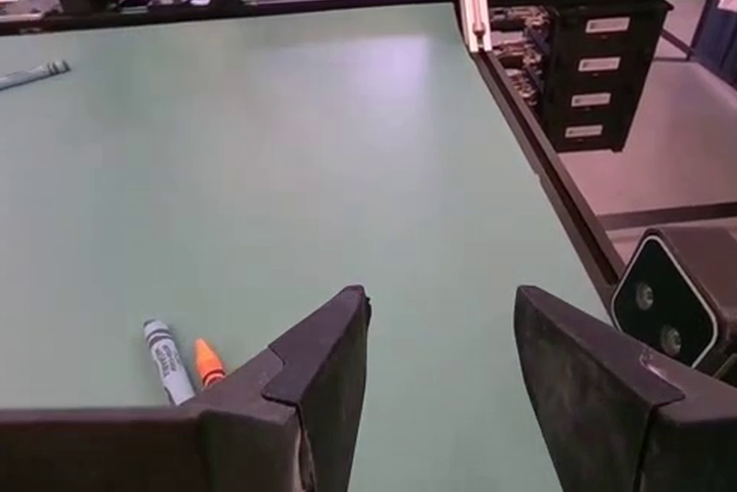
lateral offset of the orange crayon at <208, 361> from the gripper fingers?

For the orange crayon at <208, 361>: 80 millimetres left.

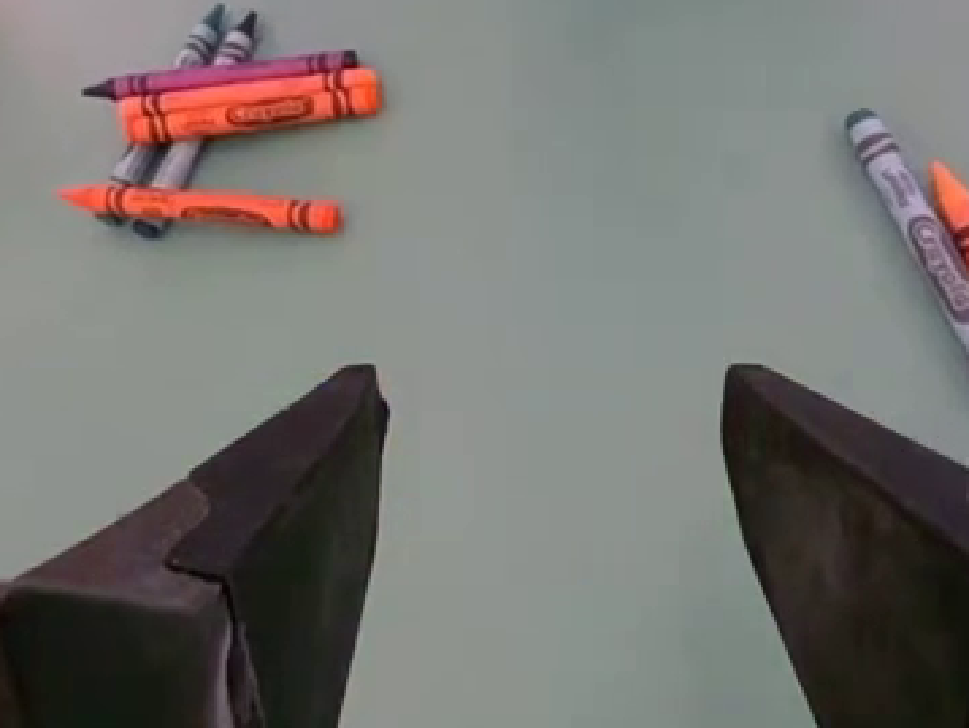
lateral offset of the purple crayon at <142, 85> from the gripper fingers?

For the purple crayon at <142, 85>: 121 millimetres left.

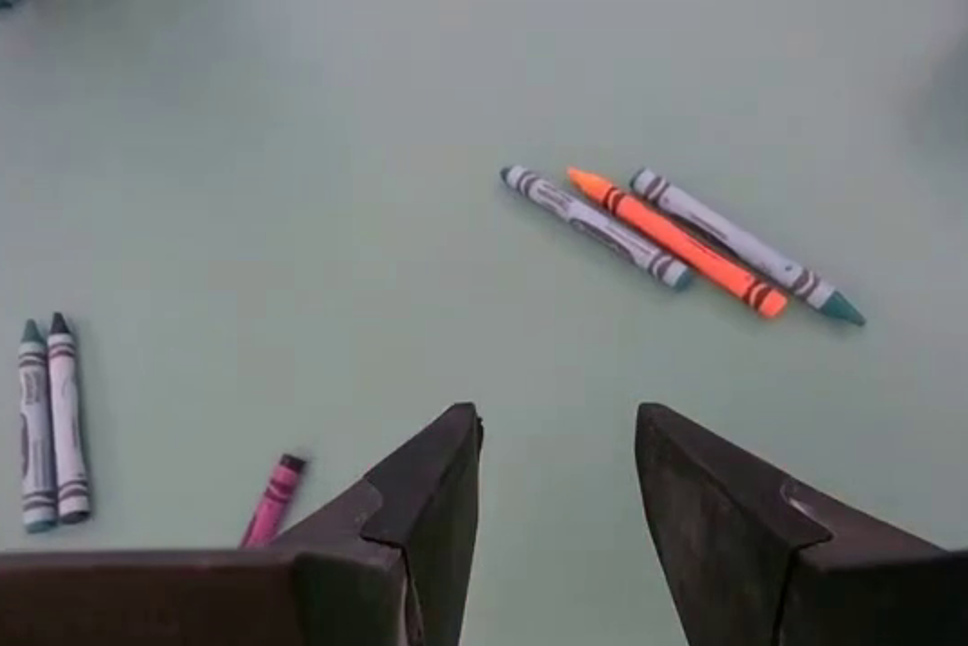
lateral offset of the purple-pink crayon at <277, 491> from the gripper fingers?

For the purple-pink crayon at <277, 491>: 94 millimetres left.

